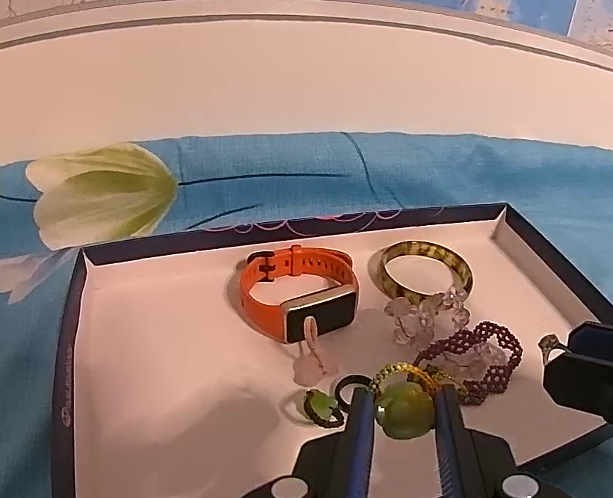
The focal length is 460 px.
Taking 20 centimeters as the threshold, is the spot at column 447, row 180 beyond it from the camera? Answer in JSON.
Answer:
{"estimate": true}
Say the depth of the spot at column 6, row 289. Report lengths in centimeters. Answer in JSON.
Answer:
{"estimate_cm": 26.1}
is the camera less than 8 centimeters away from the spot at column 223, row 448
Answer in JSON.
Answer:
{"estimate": false}
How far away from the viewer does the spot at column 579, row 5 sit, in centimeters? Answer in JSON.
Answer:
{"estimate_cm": 33.2}
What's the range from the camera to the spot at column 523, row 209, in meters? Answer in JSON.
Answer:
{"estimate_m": 0.381}
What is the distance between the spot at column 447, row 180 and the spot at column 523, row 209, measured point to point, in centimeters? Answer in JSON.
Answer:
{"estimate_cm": 7.6}
